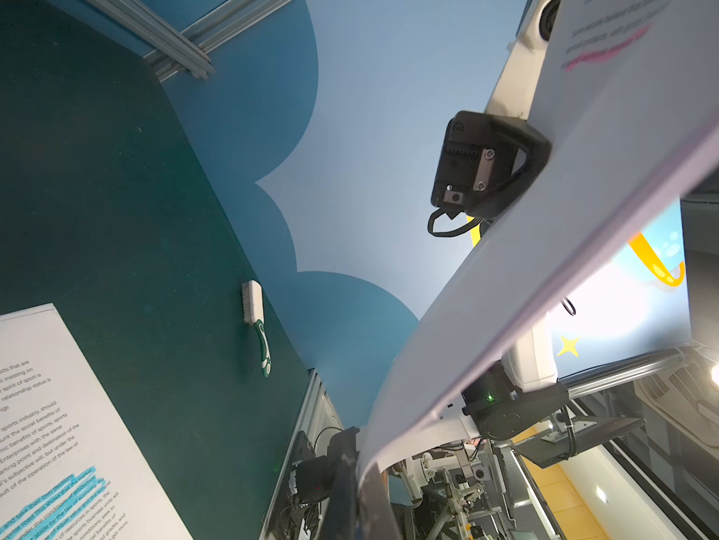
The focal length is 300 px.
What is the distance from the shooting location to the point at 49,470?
223 mm

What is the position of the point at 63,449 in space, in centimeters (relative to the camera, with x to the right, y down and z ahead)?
(-24.7, 14.0, 23.7)

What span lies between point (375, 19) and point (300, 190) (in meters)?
0.334

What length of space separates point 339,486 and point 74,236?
393 millimetres

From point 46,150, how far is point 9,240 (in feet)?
0.383

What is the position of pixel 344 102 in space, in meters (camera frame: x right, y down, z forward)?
(-0.032, -0.318, 0.650)

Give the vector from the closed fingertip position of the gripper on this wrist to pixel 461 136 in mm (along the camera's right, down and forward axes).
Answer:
(79, -151, 147)

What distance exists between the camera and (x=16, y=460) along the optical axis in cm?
20.9

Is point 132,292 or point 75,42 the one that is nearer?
point 132,292

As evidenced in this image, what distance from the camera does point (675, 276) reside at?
0.714 m

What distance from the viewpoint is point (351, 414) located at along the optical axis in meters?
0.838

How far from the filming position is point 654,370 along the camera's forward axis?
0.737 metres

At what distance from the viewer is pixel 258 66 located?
0.637 m

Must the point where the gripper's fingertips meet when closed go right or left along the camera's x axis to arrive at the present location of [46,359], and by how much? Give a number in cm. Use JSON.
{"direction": "left", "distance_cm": 26.9}

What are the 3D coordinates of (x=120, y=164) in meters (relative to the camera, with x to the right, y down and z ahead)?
(-0.326, -0.132, 0.419)

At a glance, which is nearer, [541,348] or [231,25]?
[541,348]

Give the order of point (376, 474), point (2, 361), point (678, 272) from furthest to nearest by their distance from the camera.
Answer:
point (678, 272), point (2, 361), point (376, 474)

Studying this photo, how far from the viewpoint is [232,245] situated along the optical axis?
2.047 feet

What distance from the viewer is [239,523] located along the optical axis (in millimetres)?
376

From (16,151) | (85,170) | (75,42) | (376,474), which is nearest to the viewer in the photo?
(376,474)

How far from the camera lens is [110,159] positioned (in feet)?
1.328

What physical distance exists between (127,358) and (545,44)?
461mm

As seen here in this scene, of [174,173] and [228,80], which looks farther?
[228,80]

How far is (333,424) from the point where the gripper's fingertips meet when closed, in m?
0.768

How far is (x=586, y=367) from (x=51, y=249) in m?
1.050

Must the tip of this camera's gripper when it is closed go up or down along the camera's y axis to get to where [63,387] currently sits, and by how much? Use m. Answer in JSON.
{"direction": "down", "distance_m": 0.039}

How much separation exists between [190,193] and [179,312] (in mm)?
234
